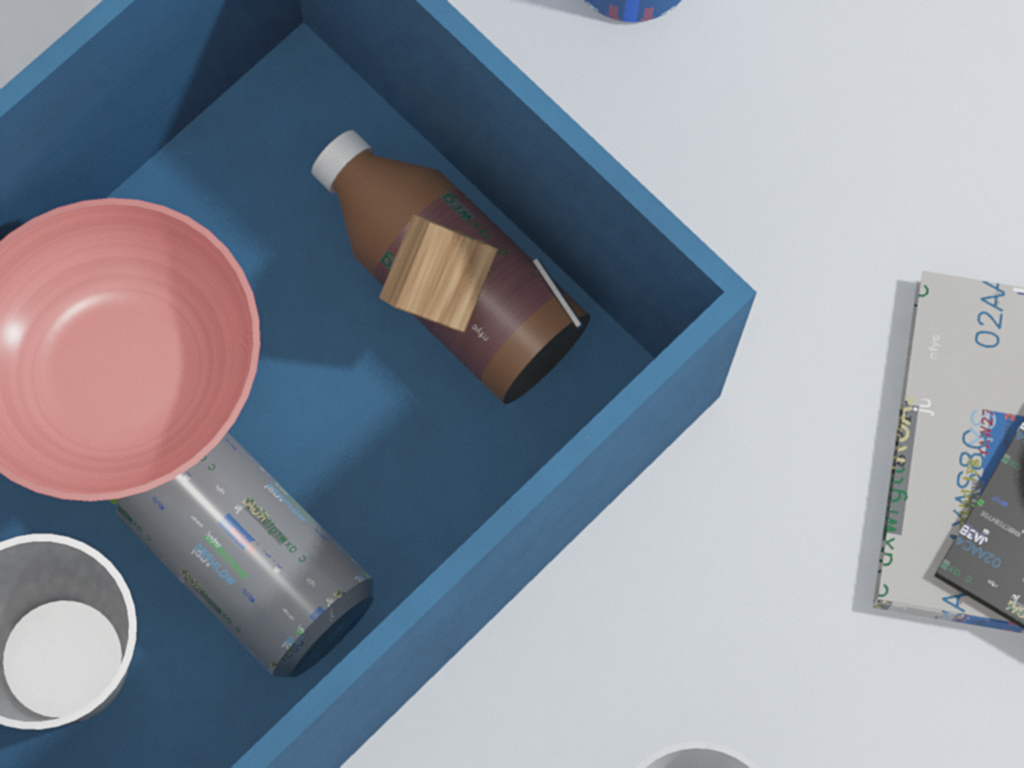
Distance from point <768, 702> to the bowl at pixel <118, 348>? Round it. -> Straight line: 0.4 m.
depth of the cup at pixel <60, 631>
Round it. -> That's 1.2 m.
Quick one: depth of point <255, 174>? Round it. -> Somewhere near 1.3 m.
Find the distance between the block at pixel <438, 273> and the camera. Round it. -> Somewhere near 1.2 m.
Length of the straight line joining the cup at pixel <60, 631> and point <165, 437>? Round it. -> I'd say 0.1 m.
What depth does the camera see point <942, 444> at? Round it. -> That's 1.3 m.
